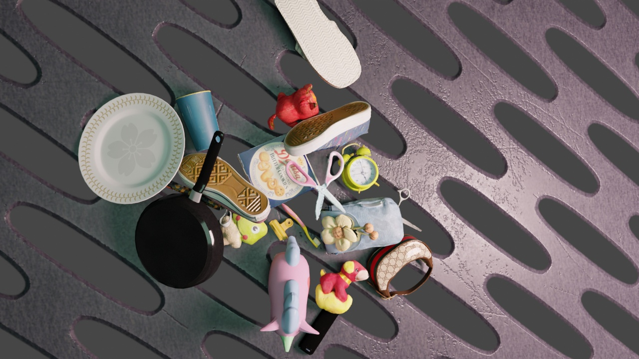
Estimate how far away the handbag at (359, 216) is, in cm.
104.8
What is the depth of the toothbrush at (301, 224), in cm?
107.3
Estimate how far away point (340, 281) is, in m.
1.035
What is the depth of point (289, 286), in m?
0.930
